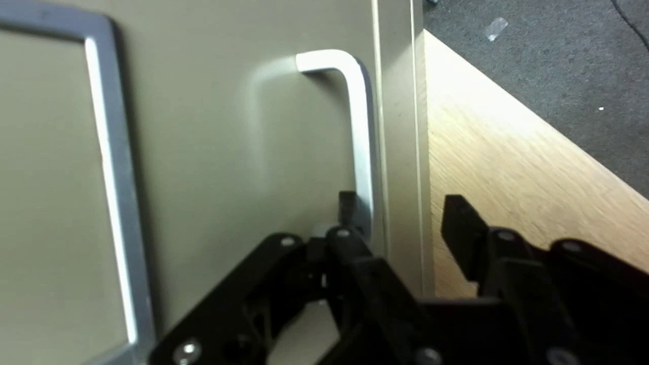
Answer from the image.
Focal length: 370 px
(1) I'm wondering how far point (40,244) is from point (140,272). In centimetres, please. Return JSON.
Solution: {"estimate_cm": 2.6}
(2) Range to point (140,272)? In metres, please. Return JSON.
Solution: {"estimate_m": 0.105}
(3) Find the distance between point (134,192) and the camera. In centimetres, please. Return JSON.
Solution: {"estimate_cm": 10.3}
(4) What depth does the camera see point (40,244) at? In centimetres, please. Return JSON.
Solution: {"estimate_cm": 8.6}
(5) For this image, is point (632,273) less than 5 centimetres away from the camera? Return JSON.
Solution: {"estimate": false}
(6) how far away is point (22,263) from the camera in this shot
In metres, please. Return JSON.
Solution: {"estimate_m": 0.083}
